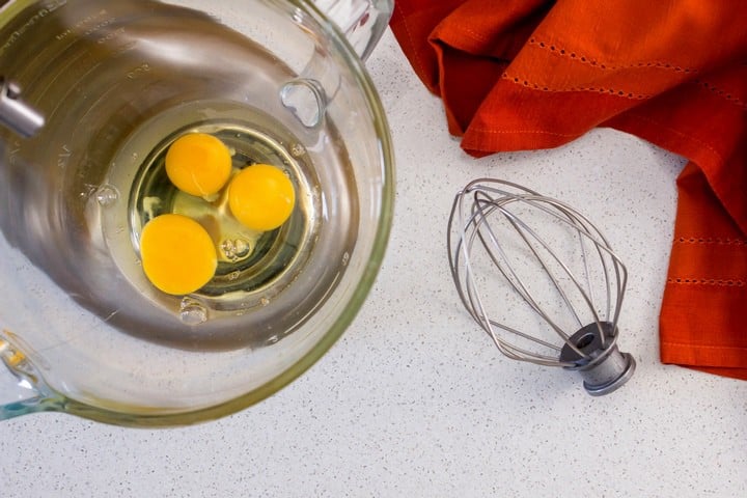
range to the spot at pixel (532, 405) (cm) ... 67.4
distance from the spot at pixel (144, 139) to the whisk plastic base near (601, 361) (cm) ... 29.5
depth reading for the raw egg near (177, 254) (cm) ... 58.5
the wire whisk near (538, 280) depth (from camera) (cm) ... 68.1
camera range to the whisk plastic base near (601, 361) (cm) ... 63.8
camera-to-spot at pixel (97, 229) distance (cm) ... 59.2
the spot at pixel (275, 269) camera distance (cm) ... 60.4
